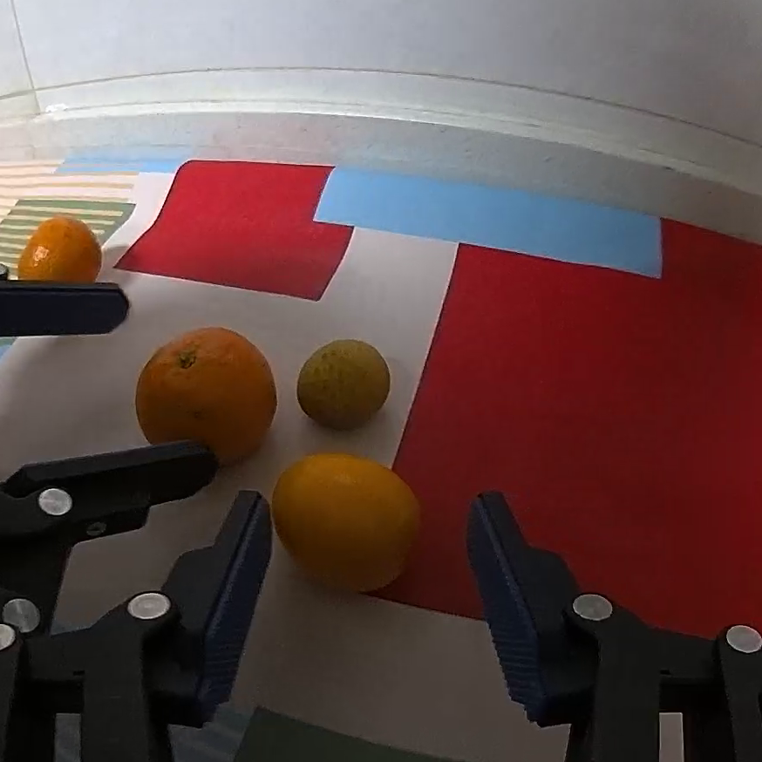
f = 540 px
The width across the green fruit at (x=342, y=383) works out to 2.8 cm.
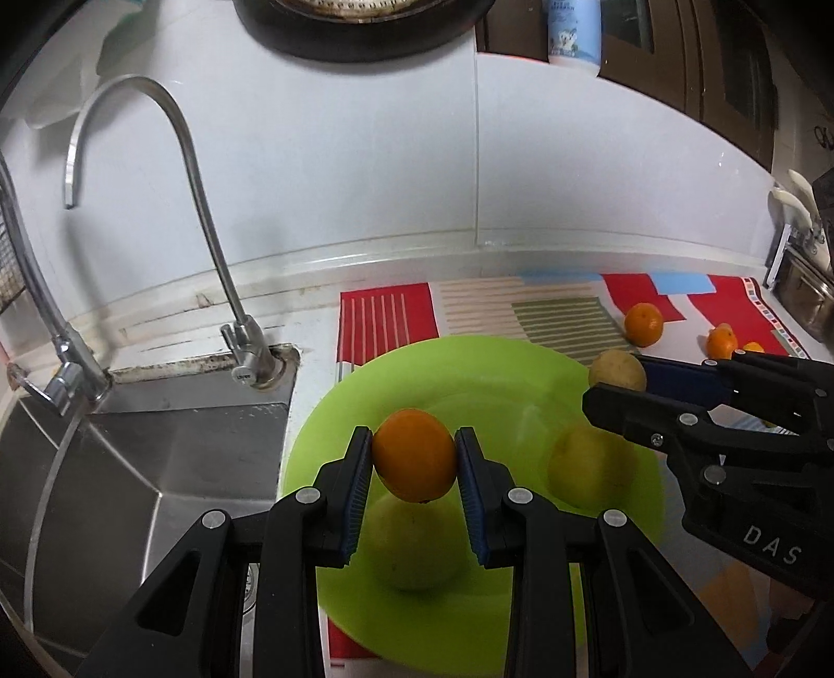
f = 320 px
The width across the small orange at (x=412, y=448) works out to 2.9 cm.
